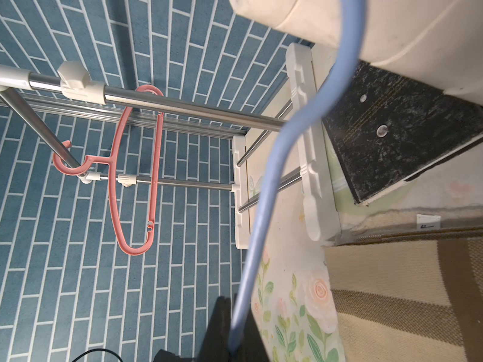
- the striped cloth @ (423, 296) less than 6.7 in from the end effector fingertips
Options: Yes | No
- No
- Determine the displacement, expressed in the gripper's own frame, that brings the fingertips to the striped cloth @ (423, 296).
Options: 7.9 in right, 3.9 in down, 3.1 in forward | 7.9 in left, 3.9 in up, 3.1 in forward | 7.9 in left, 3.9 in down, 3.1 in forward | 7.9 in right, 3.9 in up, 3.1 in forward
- 7.9 in right, 3.9 in down, 3.1 in forward
